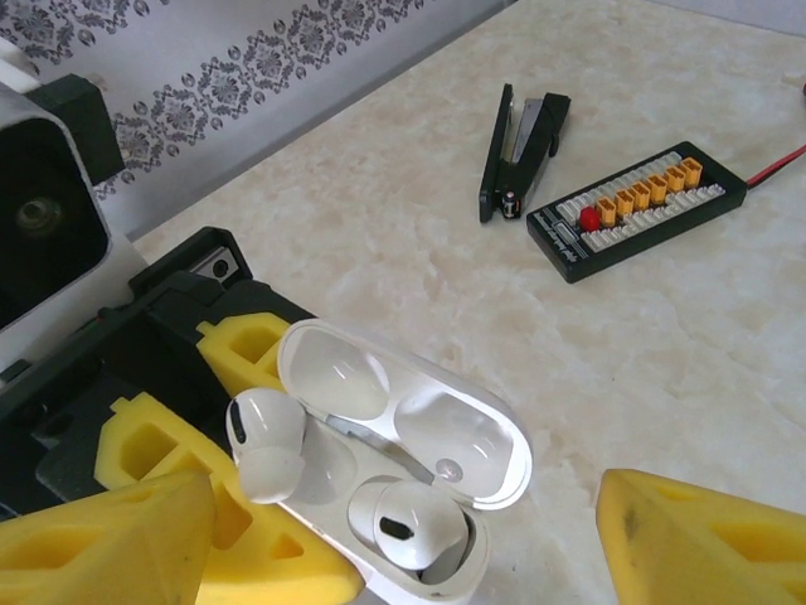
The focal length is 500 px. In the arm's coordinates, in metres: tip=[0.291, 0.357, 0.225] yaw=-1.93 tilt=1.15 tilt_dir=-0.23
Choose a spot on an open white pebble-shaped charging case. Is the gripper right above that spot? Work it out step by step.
Open white pebble-shaped charging case: at (414, 422)
Going straight down, the gripper lands at: (406, 495)
Error right in the image ≈ 0.002 m
Error up in the image ≈ 0.014 m
Image right, in the arm's axes = (cos(yaw), sin(yaw)) = (cos(-1.93), sin(-1.93)) = (-0.352, -0.936)
Image up, in the arm's axes = (-sin(yaw), cos(yaw)) = (0.936, -0.352)
Move = error right × image right + error up × image up = 0.002 × (-0.352, -0.936) + 0.014 × (0.936, -0.352) = (0.012, -0.007) m
Target = tip + move = (0.291, 0.357) + (0.012, -0.007) = (0.303, 0.350) m
Distance to move = √(0.012² + (-0.007)²) = 0.014 m
Lined up (within 0.02 m)? 0.014 < 0.02, so yes
